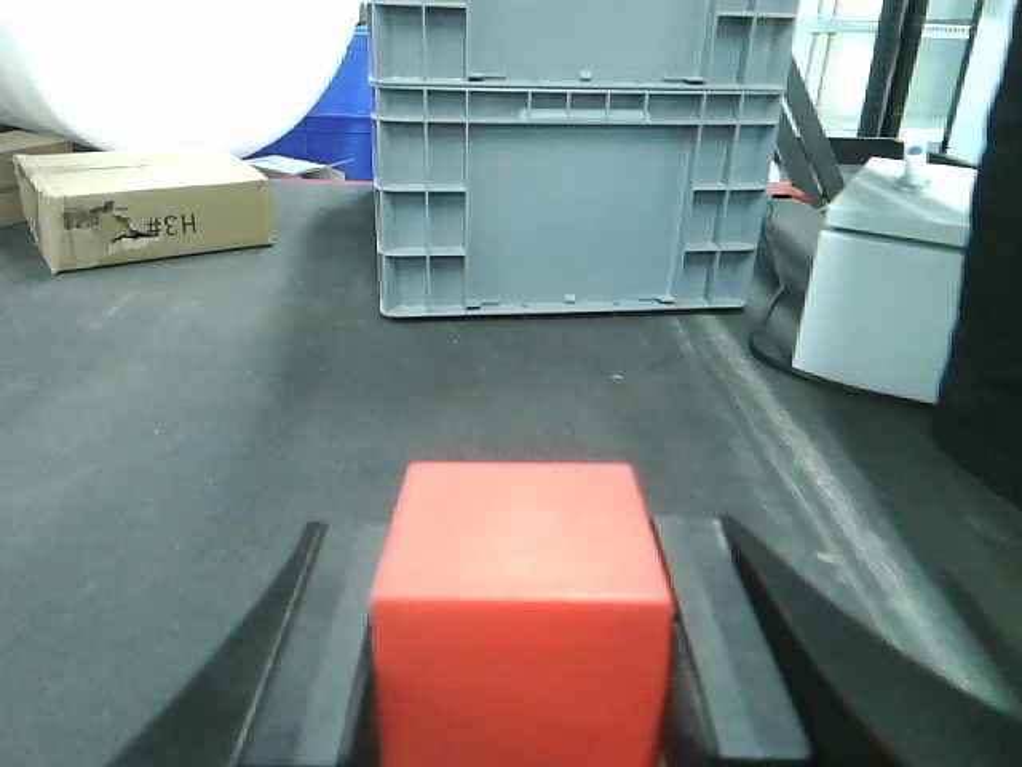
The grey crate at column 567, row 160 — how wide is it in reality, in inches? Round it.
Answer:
9 inches.
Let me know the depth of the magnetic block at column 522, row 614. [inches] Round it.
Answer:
3 inches.
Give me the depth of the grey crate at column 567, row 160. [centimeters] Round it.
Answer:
76 centimeters.
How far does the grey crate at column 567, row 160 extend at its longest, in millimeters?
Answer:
384 millimeters.
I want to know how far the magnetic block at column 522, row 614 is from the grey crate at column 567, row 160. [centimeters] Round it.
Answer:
71 centimeters.
